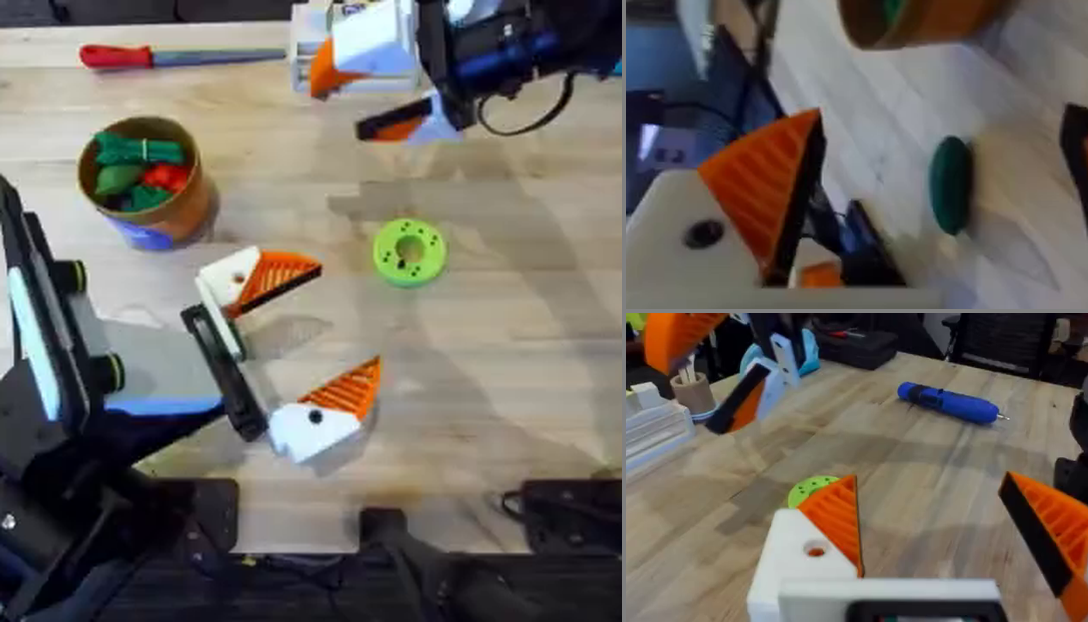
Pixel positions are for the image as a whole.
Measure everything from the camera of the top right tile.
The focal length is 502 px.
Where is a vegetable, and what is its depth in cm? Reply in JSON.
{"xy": [950, 186], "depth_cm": 43.9}
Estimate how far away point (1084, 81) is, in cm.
34.4
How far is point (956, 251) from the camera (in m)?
0.479
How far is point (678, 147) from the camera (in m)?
1.844
